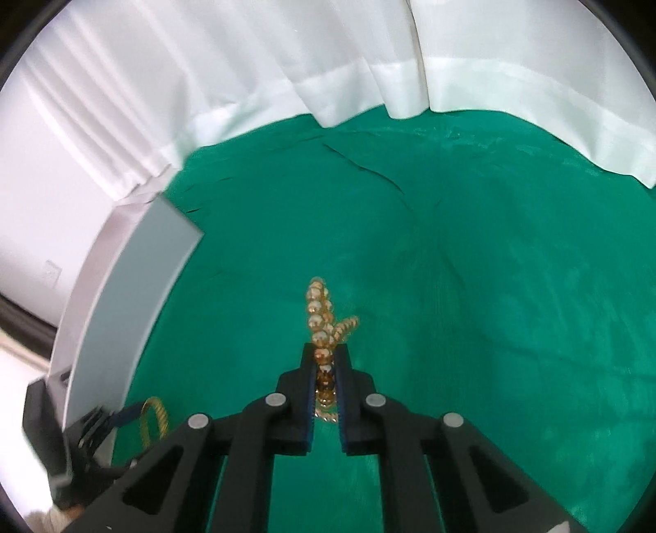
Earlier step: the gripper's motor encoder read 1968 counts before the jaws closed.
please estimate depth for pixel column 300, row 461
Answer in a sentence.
I'd say 151 millimeters.

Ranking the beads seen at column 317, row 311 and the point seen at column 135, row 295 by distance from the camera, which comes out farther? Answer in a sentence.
I think the point seen at column 135, row 295.

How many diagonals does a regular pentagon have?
A regular pentagon has five diagonals.

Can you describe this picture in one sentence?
A black two-jawed gripper holds a strand of shiny gold-coloured beads over a green surface, with white curtain-like fabric behind it and part of another black device at the left.

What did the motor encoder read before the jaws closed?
1968 counts

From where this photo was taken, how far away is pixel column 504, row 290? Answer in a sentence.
Its depth is about 155 millimeters.

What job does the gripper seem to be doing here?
It seems to be picking up or moving a strand of gold-coloured beads.

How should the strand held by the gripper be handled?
Grip it gently and move it slowly so the strand doesn't snap or slip out.

